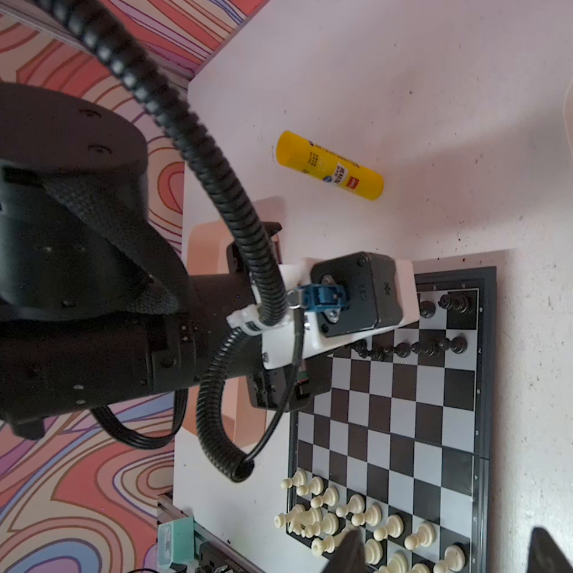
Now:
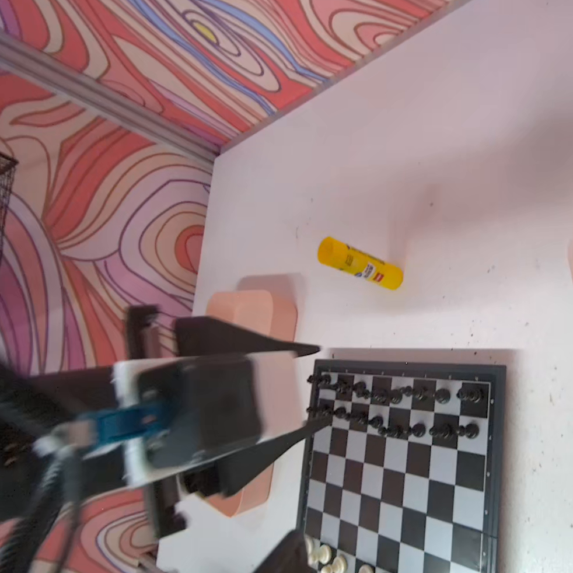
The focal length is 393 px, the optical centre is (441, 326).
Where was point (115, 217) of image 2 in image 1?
hidden
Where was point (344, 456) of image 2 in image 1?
[330, 385]
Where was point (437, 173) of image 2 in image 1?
[415, 52]
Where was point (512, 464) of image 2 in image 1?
[506, 379]
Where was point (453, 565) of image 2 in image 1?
[443, 490]
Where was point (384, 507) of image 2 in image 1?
[372, 434]
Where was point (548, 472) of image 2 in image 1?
[547, 386]
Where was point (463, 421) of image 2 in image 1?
[450, 335]
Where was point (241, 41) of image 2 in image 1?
out of view
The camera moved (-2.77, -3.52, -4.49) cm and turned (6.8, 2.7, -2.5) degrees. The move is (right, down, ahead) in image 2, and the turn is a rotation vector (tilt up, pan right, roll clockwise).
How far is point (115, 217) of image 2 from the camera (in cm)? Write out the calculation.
Same point in image 1: hidden, so can't triangulate
Depth by eye: about 69.9 cm
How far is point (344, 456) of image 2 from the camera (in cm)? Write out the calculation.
Same point in image 1: (330, 385)
Lens distortion: small, but non-square pixels can throw off triangulation
Depth by eye: about 41.4 cm
